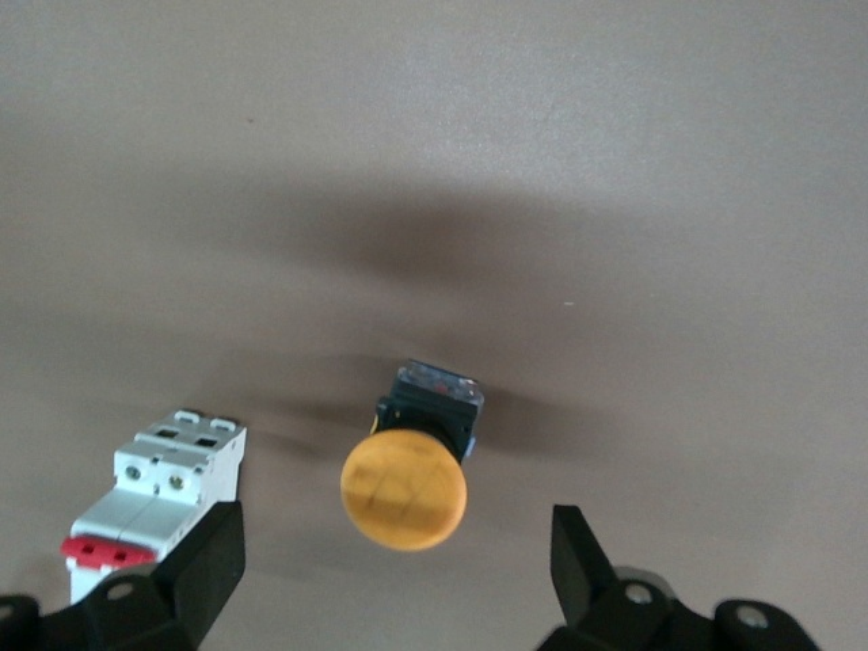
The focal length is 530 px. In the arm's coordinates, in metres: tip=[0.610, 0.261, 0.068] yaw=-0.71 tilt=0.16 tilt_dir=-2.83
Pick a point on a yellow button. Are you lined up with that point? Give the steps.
Yellow button: pixel (403, 492)
Spot straight below the gripper: (402, 518)
Offset right in the picture ≈ 0.001 m
Offset up in the picture ≈ 0.013 m
Picture right, in the arm's axes = (cos(yaw), sin(yaw)) = (cos(-0.71), sin(-0.71)) = (0.758, -0.652)
Picture up, in the arm's axes = (-sin(yaw), cos(yaw)) = (0.652, 0.758)
Move = offset right × picture right + offset up × picture up = 0.001 × (0.758, -0.652) + 0.013 × (0.652, 0.758) = (0.009, 0.009) m
Goal = tip + move = (0.610, 0.261) + (0.009, 0.009) = (0.619, 0.270) m
Distance to move = √(0.009² + 0.009²) = 0.013 m
Lined up (within 0.02 m)? 0.013 < 0.02, so yes
